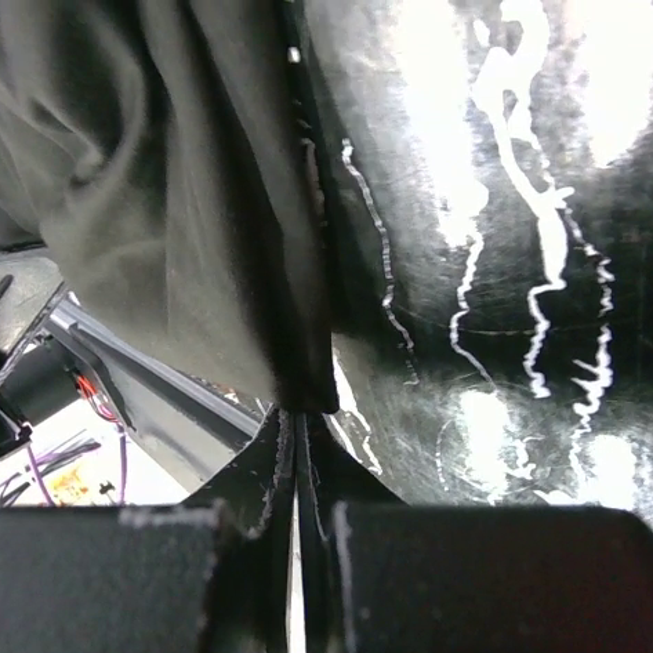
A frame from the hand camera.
Should the TCP slide left or right to align with the dark cloth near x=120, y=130?
Answer: left
How far must you still advance to be level with the dark cloth in inches?
Answer: 1.5 inches
